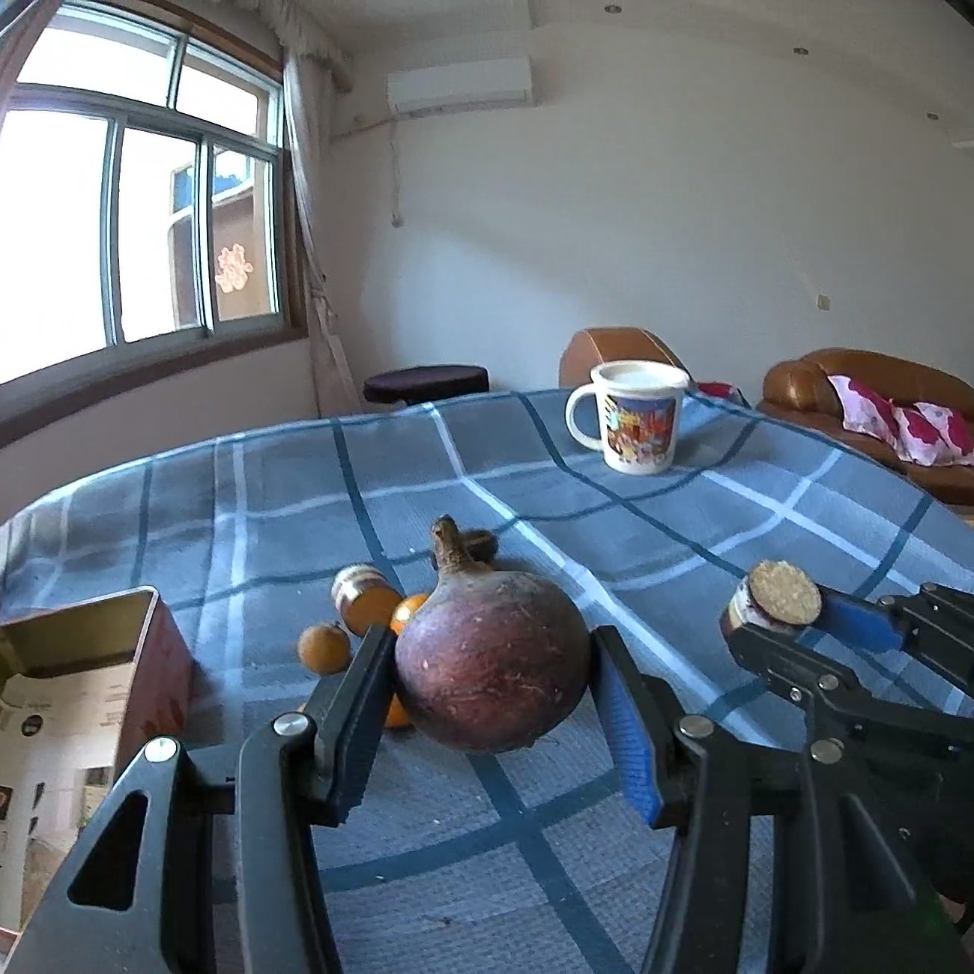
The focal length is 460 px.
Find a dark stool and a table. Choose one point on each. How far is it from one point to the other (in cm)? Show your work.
Dark stool: pixel (425, 381), depth ≈ 210.1 cm
Table: pixel (560, 825), depth ≈ 14.0 cm
Offset in the image plane ≈ 81.6 cm
Depth offset = 210.1 - 14.0 = 196.1 cm
Straight-line distance = sqrt(offset in the image plane^2 + depth offset^2) = sqrt(81.6^2 + 196.1^2) = 212.4 cm
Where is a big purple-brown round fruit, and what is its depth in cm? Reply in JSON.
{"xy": [493, 660], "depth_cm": 9.2}
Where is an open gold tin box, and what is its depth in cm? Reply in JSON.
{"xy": [133, 600], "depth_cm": 19.8}
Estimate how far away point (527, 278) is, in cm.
227.9
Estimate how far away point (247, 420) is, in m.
1.78
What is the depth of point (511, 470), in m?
0.45
